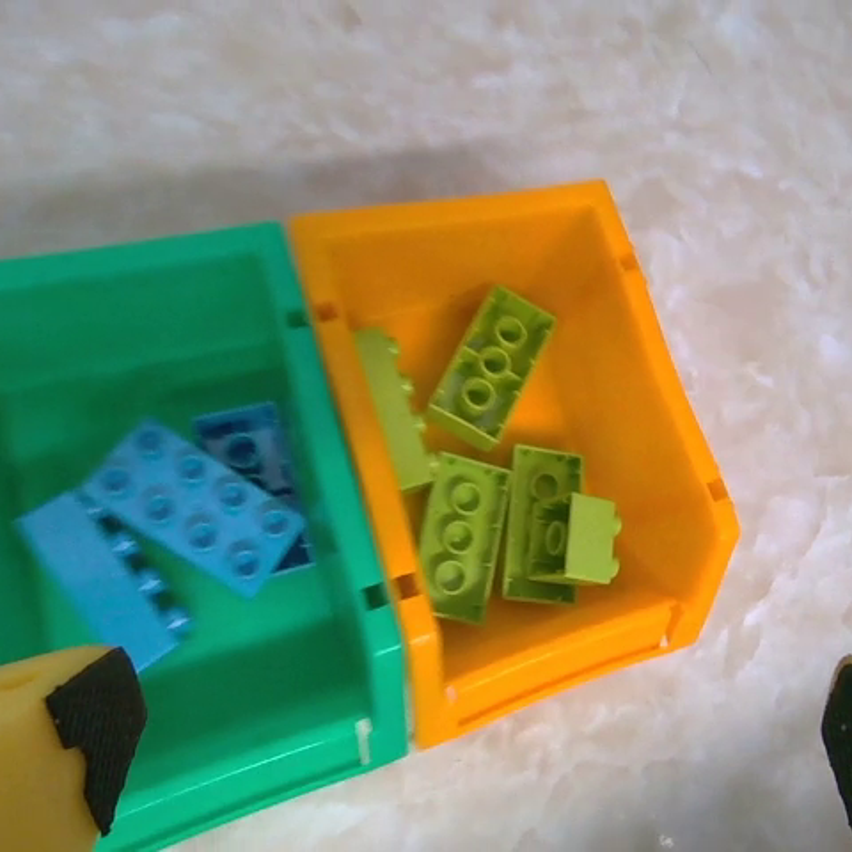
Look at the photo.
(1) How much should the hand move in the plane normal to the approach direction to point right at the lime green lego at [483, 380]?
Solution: 1 mm to the right, then 36 mm down
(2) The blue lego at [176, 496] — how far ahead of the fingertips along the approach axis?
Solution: around 124 mm
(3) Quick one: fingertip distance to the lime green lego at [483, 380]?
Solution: around 202 mm
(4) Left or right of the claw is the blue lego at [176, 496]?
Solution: left
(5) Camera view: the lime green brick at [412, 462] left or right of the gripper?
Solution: left
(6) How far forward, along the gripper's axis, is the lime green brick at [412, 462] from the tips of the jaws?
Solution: around 160 mm
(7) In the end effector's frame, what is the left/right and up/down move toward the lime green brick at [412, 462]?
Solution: 25 mm to the left, then 53 mm down
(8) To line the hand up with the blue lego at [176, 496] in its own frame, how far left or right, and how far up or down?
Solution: 98 mm to the left, then 46 mm down
